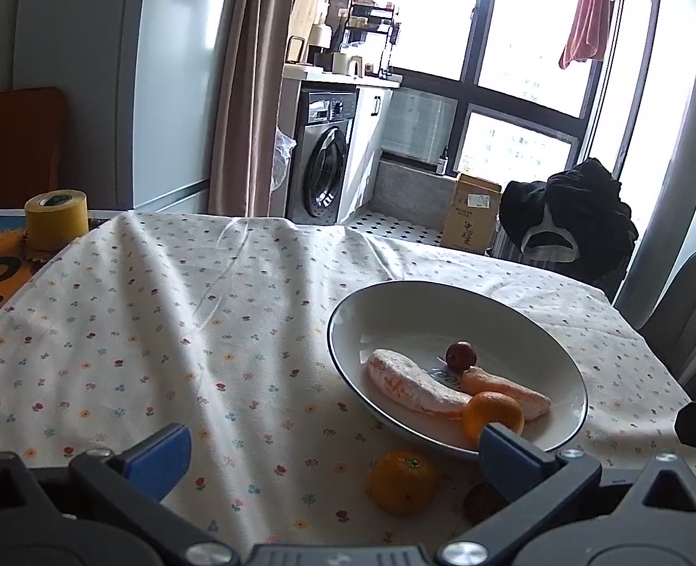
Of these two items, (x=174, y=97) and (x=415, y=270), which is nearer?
(x=415, y=270)

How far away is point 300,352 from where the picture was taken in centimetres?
33.1

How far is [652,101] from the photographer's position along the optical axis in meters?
1.397

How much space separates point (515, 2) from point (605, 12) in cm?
86.7

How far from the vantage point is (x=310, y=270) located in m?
0.437

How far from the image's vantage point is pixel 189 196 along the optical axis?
1.138m

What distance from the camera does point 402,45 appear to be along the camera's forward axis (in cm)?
261.3

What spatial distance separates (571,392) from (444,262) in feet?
0.902

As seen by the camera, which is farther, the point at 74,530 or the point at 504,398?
the point at 504,398

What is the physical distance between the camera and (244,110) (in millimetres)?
1153

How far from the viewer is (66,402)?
9.36 inches

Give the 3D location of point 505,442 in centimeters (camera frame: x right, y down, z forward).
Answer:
(4.5, 4.5, 11.3)

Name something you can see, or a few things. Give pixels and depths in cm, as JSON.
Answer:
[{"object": "flowered tablecloth", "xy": [178, 313], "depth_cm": 33.4}, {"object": "yellow tape roll", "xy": [55, 219], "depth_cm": 40.4}, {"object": "loose mandarin", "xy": [404, 482], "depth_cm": 21.4}]

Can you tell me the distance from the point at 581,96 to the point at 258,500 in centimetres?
290.3

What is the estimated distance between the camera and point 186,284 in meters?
0.396

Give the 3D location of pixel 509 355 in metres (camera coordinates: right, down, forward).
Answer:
(0.142, 0.061, 0.359)

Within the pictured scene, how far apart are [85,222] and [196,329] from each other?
24.6 cm

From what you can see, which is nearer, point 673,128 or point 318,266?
point 318,266
